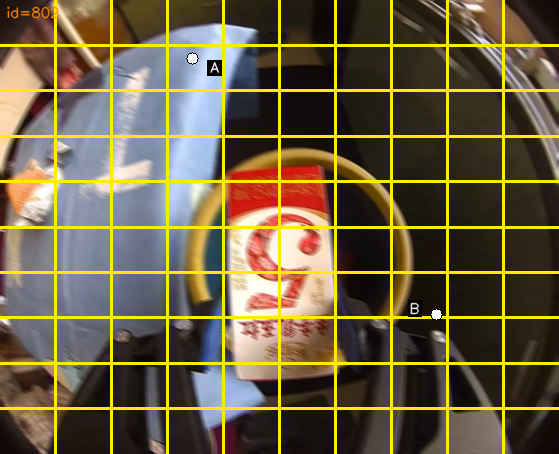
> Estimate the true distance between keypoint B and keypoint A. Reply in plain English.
The segment joining keypoint B and keypoint A has a length of 74.0 cm.
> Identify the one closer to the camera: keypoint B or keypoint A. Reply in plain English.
In the depth comparison of keypoint B and keypoint A, the closer one is keypoint A.
